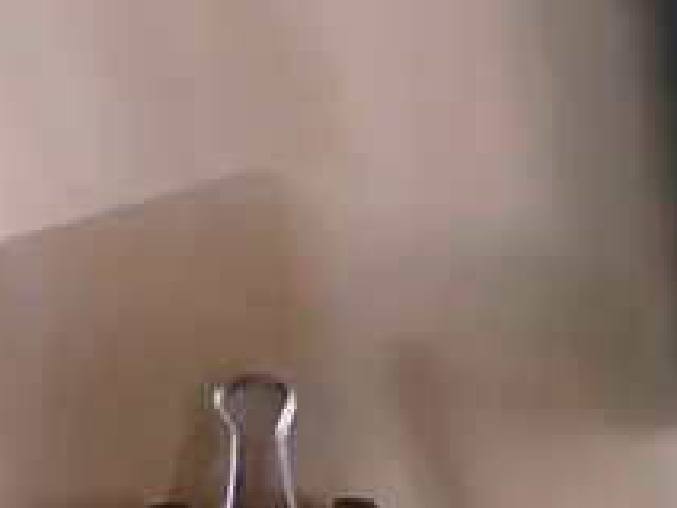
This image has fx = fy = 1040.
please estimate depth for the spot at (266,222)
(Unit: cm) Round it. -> The depth is 11 centimetres.
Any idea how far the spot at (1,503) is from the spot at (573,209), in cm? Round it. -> Estimated: 7 centimetres.
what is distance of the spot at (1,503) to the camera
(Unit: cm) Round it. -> 10 centimetres from the camera.
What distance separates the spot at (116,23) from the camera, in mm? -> 108 millimetres or so.
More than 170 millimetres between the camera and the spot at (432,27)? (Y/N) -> N
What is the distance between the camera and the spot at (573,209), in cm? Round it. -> The camera is 11 centimetres from the spot at (573,209).
